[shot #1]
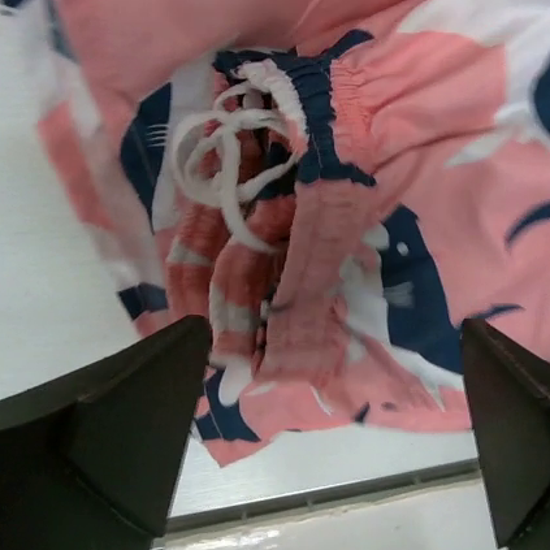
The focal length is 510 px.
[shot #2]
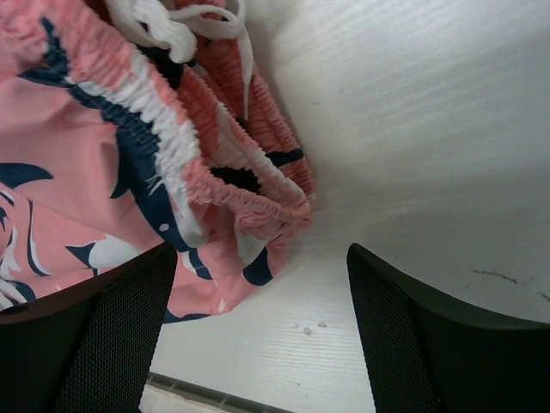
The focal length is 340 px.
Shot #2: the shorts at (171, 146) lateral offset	Left: 3 centimeters
